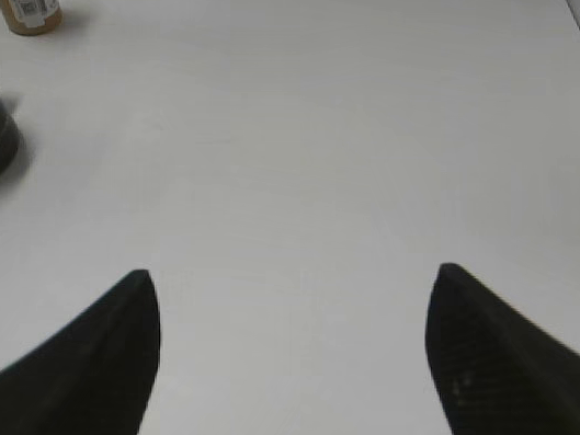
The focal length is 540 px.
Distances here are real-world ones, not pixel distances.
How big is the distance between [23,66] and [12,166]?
12.1 centimetres

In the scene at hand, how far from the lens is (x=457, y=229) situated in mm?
397

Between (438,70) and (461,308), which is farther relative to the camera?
(438,70)

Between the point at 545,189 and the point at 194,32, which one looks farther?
the point at 194,32

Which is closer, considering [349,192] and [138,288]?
[138,288]

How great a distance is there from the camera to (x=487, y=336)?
9.1 cm

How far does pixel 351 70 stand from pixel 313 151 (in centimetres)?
11.4

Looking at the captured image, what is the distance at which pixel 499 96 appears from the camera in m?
0.49

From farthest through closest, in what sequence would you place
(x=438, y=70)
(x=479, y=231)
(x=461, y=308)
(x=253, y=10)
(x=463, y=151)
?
(x=253, y=10) → (x=438, y=70) → (x=463, y=151) → (x=479, y=231) → (x=461, y=308)

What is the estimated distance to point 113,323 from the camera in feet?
0.31

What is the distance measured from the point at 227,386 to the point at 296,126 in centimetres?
22.5

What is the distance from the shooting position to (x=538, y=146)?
45.2cm

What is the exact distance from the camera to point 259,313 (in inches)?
13.85

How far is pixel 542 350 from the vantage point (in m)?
0.09

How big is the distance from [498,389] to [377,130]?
0.38m

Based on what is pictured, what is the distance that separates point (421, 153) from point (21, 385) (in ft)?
1.31

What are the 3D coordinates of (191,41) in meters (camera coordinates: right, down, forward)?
(-0.095, -0.171, 0.518)

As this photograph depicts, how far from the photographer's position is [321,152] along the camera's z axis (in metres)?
0.44

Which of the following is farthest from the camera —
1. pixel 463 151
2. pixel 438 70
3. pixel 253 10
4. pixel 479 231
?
pixel 253 10

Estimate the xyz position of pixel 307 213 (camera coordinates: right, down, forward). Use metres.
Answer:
(0.013, -0.003, 0.401)

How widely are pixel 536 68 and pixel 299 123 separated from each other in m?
0.25

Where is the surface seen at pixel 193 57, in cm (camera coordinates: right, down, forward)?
(-9.1, -15.0, 50.4)

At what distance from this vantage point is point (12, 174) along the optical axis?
41.1cm
